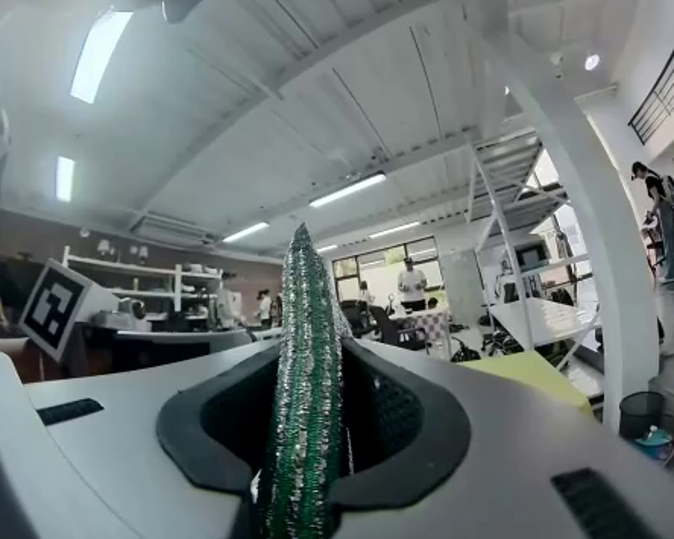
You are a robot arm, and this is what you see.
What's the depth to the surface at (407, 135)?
The camera is 260 centimeters from the surface at (407, 135).
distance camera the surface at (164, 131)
The camera is 179 centimeters from the surface at (164, 131).
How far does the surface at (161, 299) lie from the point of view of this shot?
That's 366 centimeters.
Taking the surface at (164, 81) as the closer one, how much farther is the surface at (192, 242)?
I'd say 307 centimeters.
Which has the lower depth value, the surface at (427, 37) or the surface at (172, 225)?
the surface at (427, 37)
